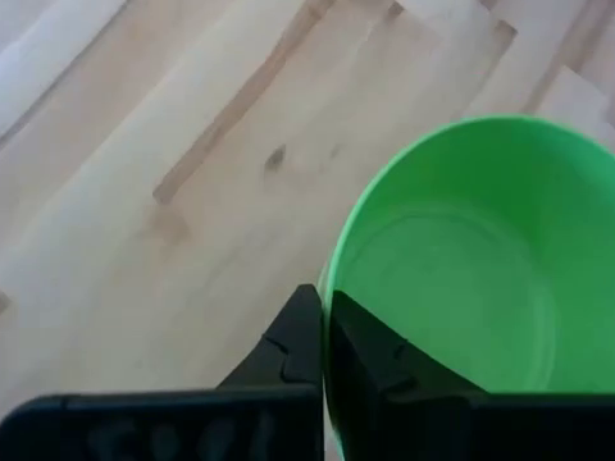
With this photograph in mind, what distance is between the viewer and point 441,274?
0.468 ft

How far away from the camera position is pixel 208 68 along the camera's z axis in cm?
27.3

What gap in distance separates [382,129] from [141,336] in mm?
203

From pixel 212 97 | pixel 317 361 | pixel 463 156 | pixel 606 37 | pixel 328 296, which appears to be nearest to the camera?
pixel 317 361

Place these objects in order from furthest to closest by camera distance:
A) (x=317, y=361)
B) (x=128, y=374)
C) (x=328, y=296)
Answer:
1. (x=128, y=374)
2. (x=328, y=296)
3. (x=317, y=361)

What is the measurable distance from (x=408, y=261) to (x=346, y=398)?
6.8 centimetres

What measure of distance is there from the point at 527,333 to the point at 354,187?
0.151 meters

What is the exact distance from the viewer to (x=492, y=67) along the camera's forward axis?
0.311m

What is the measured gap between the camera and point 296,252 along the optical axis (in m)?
0.261

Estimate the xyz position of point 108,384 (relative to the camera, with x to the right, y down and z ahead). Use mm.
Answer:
(-113, 88, 229)

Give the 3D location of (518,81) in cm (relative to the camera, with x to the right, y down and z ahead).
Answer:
(15.5, -11.0, 31.2)

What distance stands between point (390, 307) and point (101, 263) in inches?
7.13

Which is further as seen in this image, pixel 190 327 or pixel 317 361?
pixel 190 327

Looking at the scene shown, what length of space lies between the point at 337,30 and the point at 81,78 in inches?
6.90

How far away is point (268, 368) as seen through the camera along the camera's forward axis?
0.065 meters

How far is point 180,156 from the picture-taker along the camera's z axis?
26.0 cm

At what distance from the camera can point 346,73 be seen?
290 mm

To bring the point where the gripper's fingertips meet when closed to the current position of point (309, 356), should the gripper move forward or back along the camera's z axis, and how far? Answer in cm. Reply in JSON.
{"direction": "back", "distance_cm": 4.1}

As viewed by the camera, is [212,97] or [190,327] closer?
[190,327]

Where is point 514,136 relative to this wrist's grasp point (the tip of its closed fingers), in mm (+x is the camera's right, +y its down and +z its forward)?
(54, -47, 13)

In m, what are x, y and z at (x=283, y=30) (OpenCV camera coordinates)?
(-0.017, -0.139, 0.288)

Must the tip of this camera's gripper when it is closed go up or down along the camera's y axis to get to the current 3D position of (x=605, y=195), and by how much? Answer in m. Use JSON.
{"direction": "up", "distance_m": 0.031}

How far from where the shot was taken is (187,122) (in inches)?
10.41

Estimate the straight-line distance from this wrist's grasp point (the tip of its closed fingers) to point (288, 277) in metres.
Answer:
0.149

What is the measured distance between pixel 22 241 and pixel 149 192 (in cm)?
7.8

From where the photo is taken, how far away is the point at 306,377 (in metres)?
0.063
